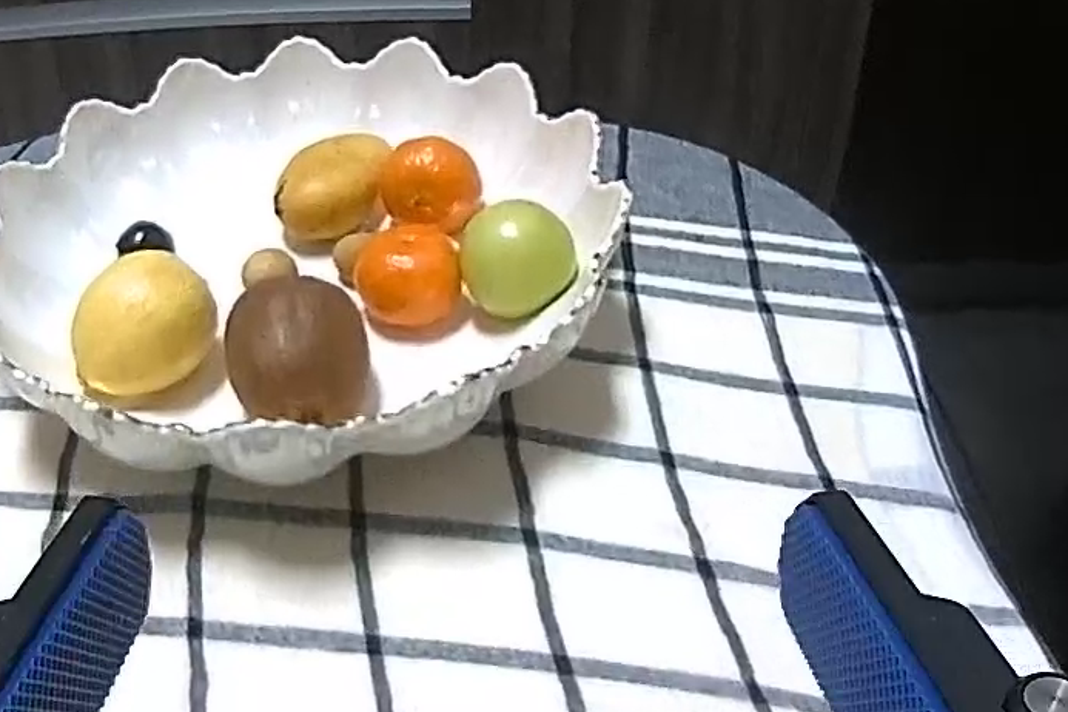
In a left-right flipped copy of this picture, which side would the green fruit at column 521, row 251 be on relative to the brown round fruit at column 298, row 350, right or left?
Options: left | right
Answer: left
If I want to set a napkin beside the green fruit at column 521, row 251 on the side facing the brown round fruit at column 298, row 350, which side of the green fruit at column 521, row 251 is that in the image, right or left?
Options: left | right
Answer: left
